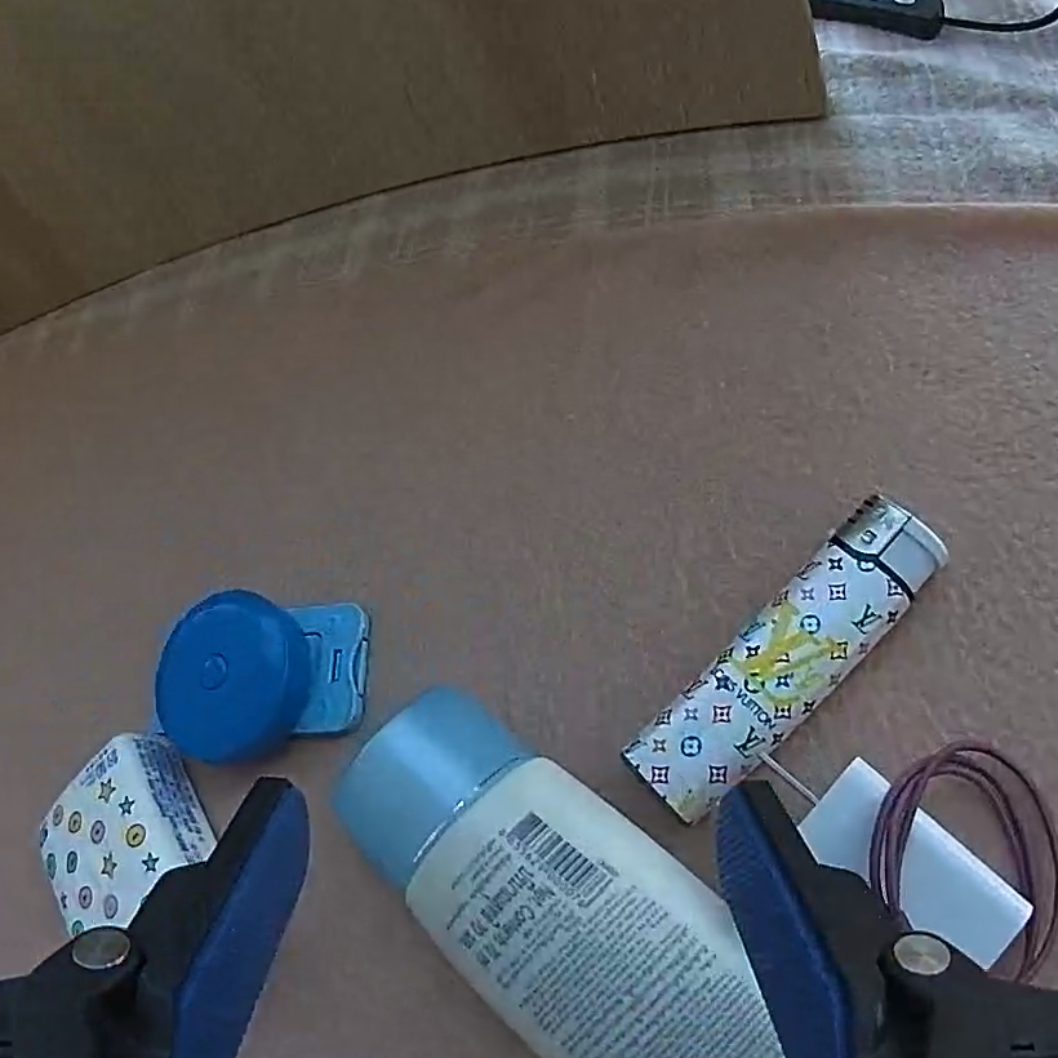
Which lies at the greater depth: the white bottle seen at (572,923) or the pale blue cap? the pale blue cap
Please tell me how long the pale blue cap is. about 41 mm
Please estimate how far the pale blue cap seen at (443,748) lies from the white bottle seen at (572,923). about 46 mm
